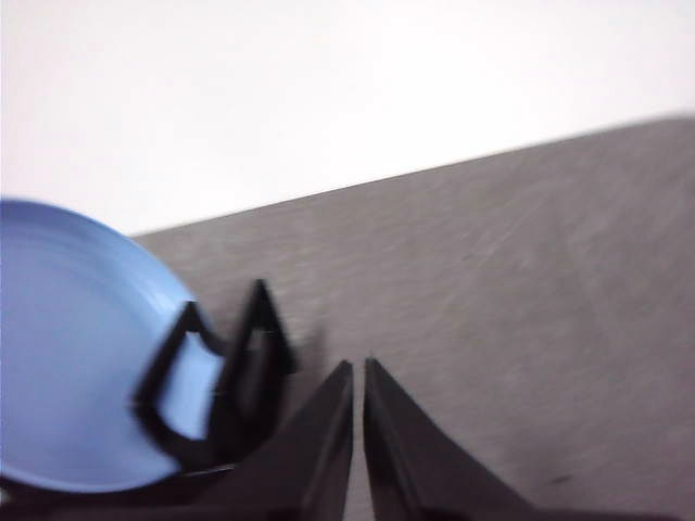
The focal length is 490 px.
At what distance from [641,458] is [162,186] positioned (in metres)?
0.684

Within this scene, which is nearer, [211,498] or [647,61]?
[211,498]

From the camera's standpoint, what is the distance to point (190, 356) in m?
0.342

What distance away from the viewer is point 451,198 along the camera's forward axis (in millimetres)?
607

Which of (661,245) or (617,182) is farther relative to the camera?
(617,182)

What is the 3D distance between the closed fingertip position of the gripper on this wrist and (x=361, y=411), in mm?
209

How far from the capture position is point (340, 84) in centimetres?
66.5

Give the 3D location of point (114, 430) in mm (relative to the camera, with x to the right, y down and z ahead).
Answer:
(-143, 102, 292)

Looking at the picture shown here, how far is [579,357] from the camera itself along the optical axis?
318 mm

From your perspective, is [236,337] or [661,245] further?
[661,245]

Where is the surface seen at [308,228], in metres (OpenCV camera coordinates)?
(-0.060, -0.039, 0.625)

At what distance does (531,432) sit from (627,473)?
5.0cm

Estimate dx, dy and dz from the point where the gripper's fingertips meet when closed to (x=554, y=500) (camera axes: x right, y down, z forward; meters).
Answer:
(0.095, 0.088, 0.115)

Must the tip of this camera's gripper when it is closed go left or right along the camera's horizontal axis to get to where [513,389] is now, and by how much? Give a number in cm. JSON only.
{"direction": "right", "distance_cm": 9.7}

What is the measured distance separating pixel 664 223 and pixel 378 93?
389 millimetres

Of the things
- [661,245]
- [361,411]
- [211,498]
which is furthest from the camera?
[661,245]

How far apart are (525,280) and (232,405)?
26.0 centimetres

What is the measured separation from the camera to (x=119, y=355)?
1.081 ft

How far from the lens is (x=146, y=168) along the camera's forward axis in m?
0.720

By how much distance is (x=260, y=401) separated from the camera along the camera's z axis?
0.991ft

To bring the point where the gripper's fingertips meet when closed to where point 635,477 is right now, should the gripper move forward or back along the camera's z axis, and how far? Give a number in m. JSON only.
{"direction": "forward", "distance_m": 0.115}

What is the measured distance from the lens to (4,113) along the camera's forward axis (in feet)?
2.232

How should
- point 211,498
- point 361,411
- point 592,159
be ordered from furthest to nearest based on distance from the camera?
point 592,159
point 361,411
point 211,498

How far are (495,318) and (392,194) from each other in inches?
12.77

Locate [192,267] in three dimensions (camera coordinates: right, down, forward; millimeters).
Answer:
(-199, 11, 597)

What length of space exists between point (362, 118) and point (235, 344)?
48.0cm

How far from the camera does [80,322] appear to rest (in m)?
0.324
